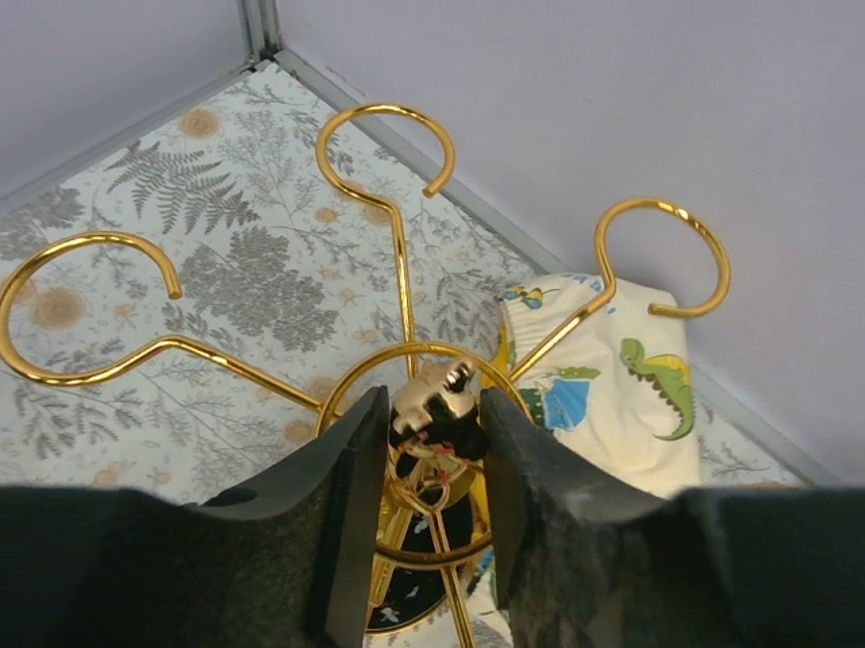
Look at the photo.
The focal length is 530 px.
> Tell me the along-axis distance from the gripper's tips to the dinosaur-print cloth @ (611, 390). [meters]
0.159 metres
> Horizontally speaking, is the dinosaur-print cloth right of the tool tip?
Yes
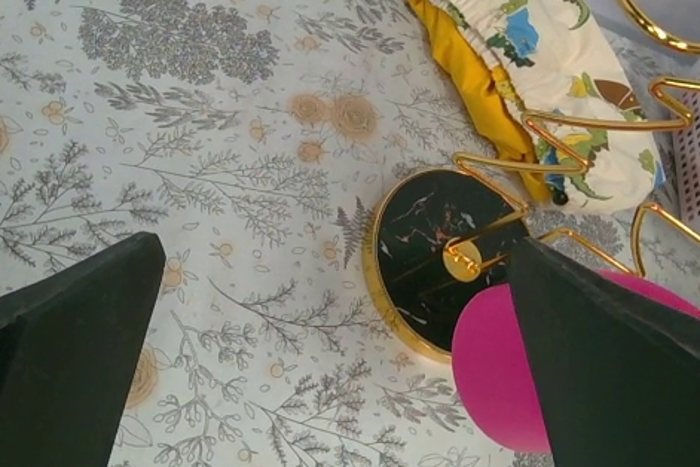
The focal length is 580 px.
> Tell me the along-axis distance from the gripper's tips to the dinosaur-print cloth @ (541, 51). [meters]
0.348 metres
> Horizontally speaking, is the dinosaur-print cloth @ (541, 51) right of the tool tip?
Yes
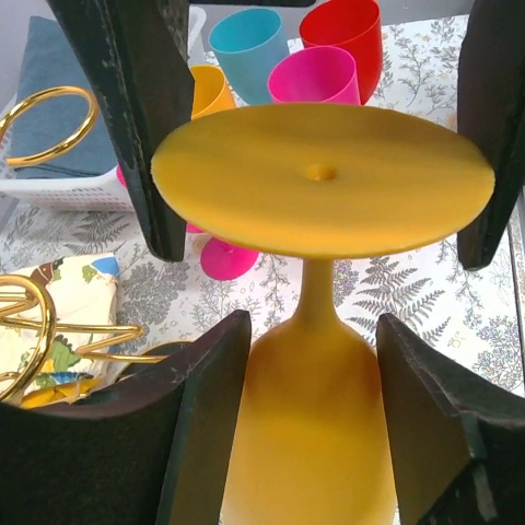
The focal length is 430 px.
> Tell me the along-axis distance from the gripper's tips to the dinosaur-print cloth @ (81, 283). [meters]
0.211 metres
> Horizontally speaking, is the dinosaur-print cloth right of the tool tip?
No
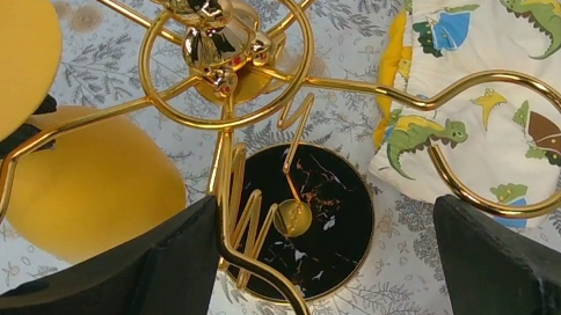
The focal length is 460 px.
> Tell me the along-axis distance from the gripper's tips to the thin disc @ (8, 20). [meters]
0.038 metres
> Horizontally speaking, is the dinosaur-print cloth @ (485, 9) right of the tool tip?
Yes
